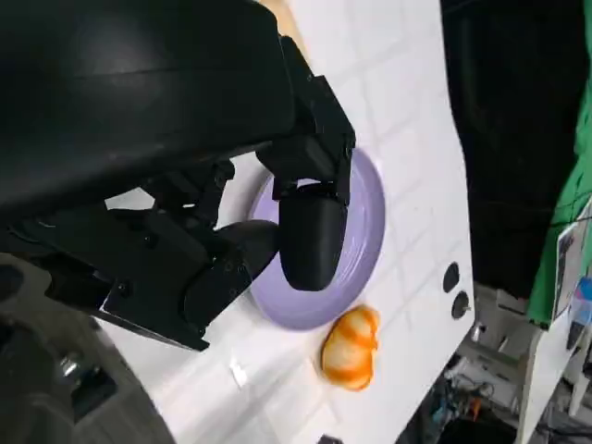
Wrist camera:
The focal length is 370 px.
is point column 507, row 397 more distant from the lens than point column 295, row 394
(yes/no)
yes
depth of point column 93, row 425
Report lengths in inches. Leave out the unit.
37.0
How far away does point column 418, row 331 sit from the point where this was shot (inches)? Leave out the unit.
24.2
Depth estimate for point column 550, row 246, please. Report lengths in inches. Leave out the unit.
32.3
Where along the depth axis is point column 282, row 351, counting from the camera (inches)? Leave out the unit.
15.7
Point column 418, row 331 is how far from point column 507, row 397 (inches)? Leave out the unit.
91.9
